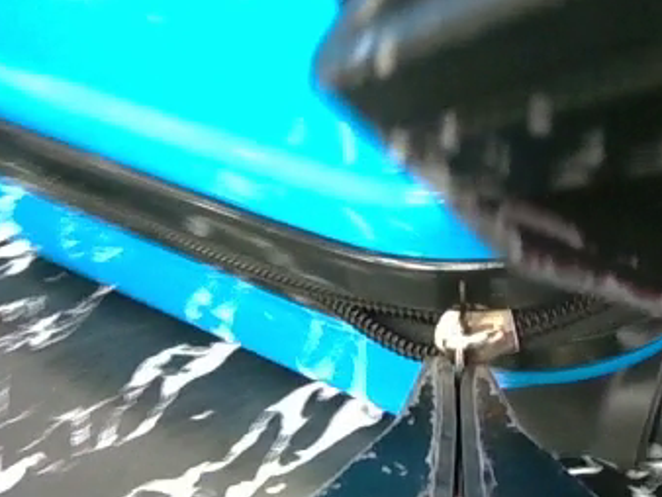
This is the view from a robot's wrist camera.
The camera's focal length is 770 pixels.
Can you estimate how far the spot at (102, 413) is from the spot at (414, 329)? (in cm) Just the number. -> 16.5
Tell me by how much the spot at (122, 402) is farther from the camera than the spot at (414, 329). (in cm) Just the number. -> 13.1
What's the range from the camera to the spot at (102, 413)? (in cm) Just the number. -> 27.7
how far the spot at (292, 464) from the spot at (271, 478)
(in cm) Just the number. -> 0.5
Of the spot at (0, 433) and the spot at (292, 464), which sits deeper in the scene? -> spot at (0, 433)
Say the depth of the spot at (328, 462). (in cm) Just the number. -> 8.3
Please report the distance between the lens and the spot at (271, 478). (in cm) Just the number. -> 7.9
